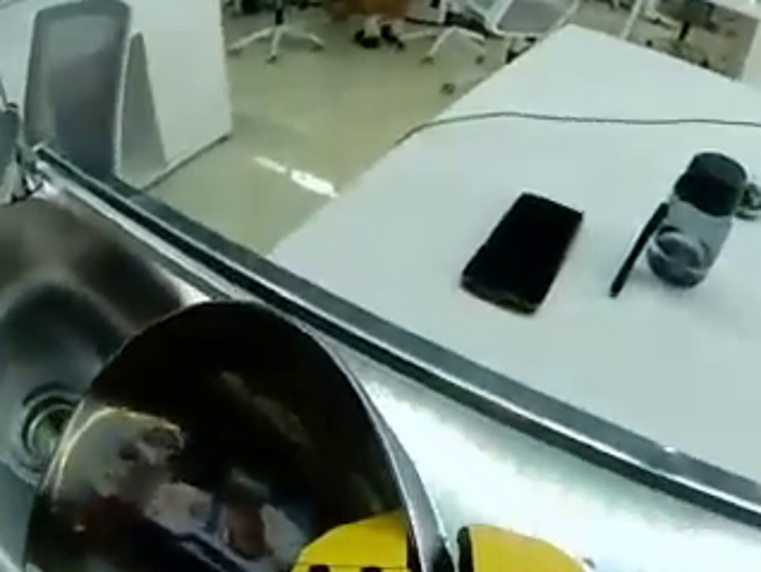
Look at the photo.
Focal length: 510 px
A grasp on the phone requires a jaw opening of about 3.0 inches.
